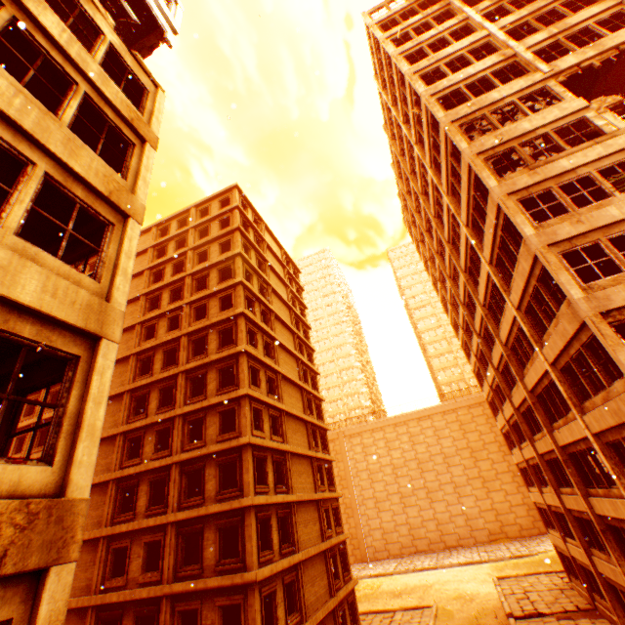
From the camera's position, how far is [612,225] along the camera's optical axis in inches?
438

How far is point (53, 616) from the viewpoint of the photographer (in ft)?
11.4

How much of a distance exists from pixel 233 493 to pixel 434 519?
40617 millimetres

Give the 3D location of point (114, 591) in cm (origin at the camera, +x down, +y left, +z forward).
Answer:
(1529, 1085, 1714)

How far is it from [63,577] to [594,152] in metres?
19.2

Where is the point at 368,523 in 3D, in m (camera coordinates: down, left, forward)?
(32.28, -8.57, 47.72)

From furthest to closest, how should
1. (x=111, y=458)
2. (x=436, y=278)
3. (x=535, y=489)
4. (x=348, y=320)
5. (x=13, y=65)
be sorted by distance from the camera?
(x=348, y=320) → (x=436, y=278) → (x=535, y=489) → (x=111, y=458) → (x=13, y=65)

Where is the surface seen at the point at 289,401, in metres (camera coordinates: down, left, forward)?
(7.41, 1.90, 25.92)

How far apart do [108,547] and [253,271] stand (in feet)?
69.2

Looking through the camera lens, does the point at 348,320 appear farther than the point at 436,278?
Yes

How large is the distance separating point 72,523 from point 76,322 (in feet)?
8.95

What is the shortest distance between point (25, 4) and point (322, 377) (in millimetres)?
69283

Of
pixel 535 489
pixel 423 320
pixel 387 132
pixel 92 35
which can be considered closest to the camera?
pixel 92 35

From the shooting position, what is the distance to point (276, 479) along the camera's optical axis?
70.8 feet

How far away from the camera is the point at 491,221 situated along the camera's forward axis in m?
14.7

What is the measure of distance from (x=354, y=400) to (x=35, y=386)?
65.1 m

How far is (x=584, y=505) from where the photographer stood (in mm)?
15328

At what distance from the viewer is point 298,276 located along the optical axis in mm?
42469

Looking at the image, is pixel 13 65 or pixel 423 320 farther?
pixel 423 320

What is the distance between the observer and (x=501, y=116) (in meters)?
16.8

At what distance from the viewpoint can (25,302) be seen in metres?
4.25

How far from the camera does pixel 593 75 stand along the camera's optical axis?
1587 cm

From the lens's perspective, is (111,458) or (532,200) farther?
(111,458)
